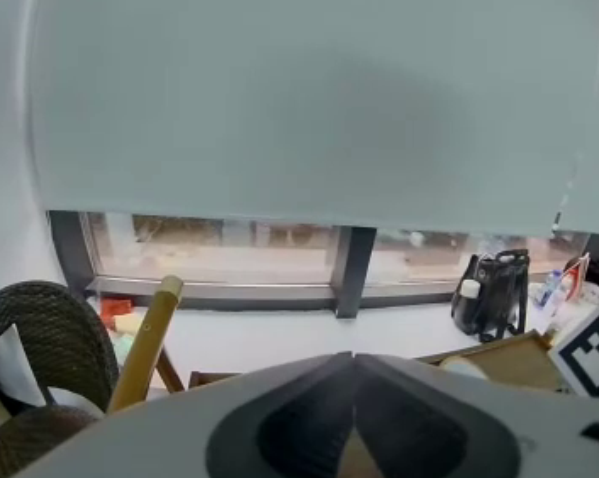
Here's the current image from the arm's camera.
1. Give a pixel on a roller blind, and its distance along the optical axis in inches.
(x=352, y=50), 18.2 inches
